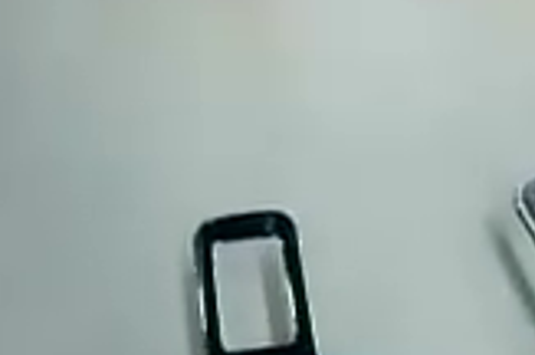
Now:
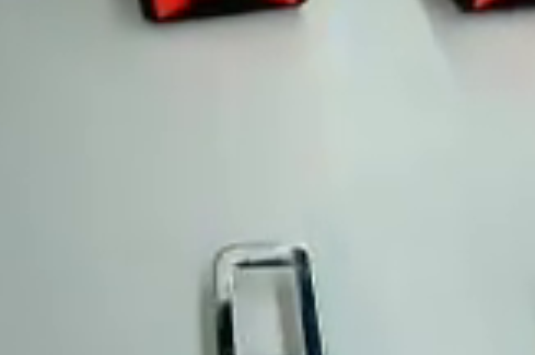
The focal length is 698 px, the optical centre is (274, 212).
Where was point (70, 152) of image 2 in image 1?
[37, 78]
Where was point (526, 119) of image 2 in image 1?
[483, 23]
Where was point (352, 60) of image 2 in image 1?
out of view
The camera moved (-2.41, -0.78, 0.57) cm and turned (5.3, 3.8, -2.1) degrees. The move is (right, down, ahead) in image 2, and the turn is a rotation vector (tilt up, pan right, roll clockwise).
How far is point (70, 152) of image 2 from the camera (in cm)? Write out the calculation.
Match in image 1: (37, 78)
Lens distortion: too large to triangulate
Depth by eye ≈ 18.0 cm
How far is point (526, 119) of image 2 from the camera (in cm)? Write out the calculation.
Match in image 1: (483, 23)
Lens distortion: too large to triangulate
Depth by eye ≈ 19.4 cm
